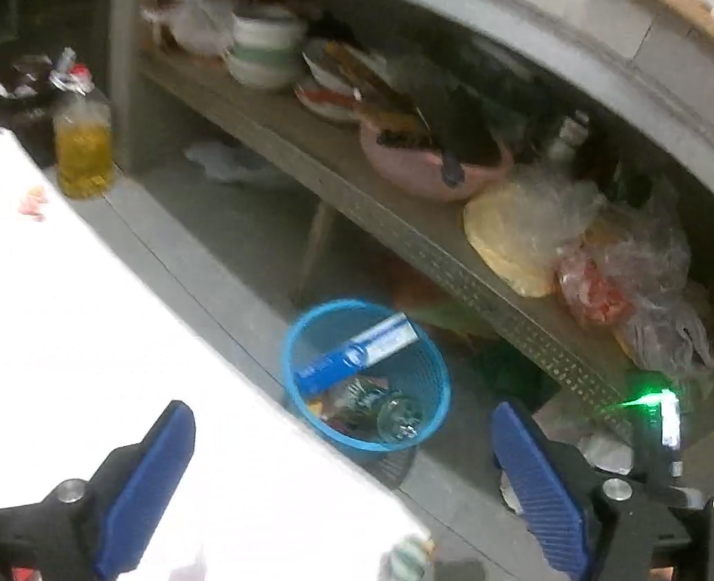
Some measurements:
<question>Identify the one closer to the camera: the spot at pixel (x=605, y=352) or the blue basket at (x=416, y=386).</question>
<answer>The spot at pixel (x=605, y=352), it seems.</answer>
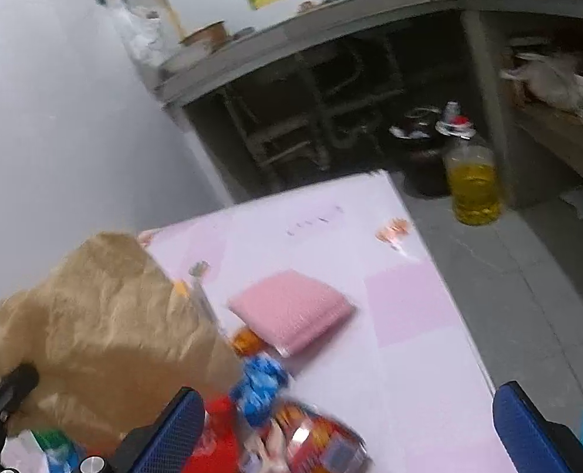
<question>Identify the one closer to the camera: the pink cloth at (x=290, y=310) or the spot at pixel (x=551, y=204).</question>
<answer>The pink cloth at (x=290, y=310), it seems.</answer>
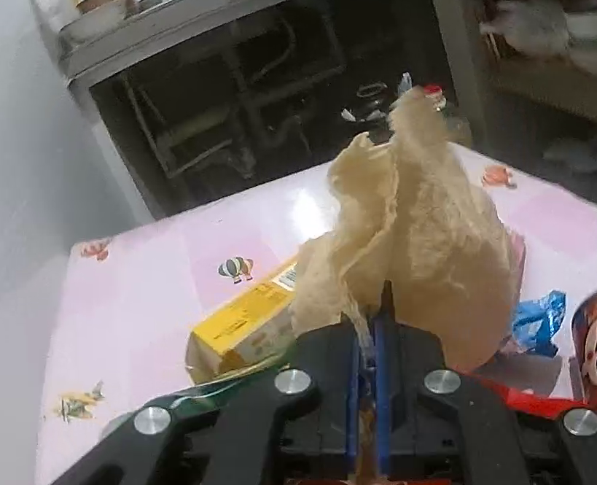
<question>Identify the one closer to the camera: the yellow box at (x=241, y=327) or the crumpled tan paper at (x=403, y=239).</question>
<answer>The crumpled tan paper, it seems.</answer>
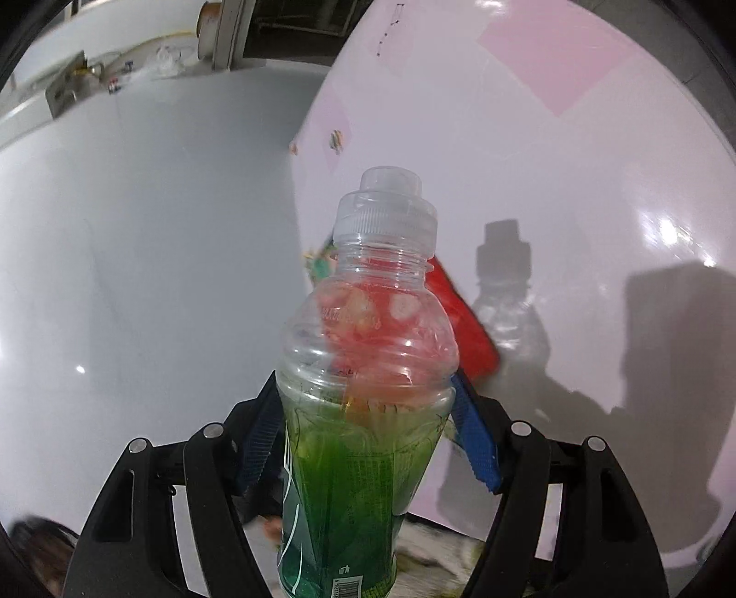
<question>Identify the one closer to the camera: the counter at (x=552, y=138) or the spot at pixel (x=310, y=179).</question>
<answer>The counter at (x=552, y=138), it seems.</answer>
